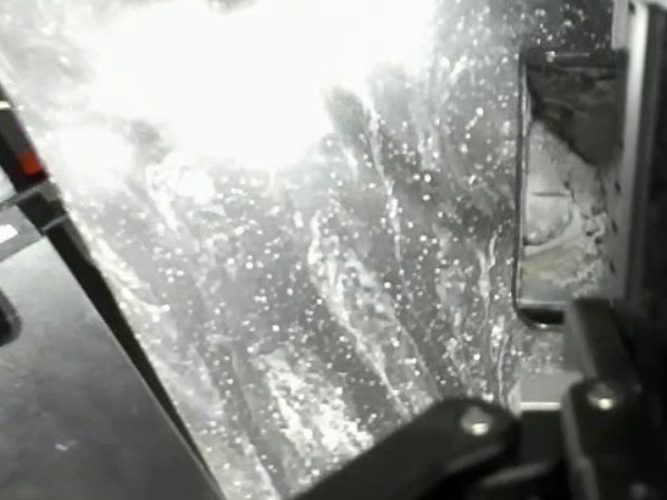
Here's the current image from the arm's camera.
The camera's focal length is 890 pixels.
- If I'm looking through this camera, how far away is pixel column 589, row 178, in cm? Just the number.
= 22.5
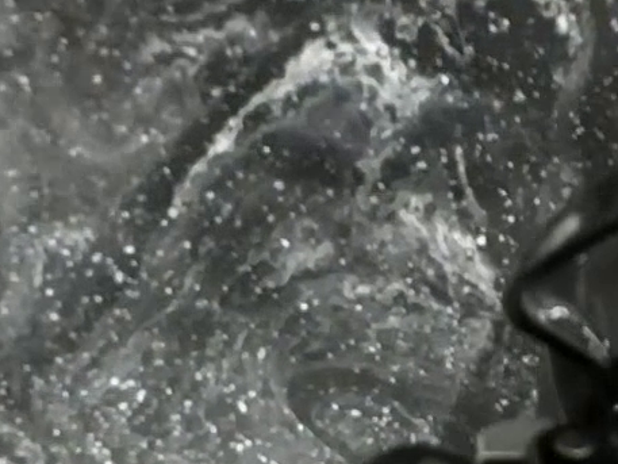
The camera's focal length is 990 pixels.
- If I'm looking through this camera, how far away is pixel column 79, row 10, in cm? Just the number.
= 19.4
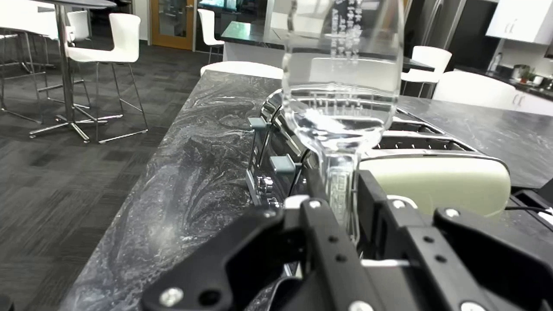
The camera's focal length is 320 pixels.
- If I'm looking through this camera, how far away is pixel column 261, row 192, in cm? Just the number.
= 46.6
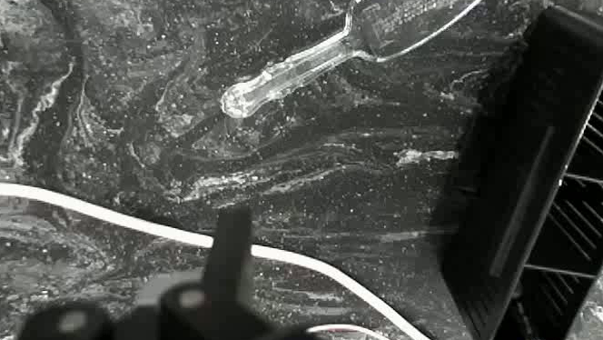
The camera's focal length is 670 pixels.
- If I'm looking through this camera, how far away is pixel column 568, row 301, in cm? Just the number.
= 51.1
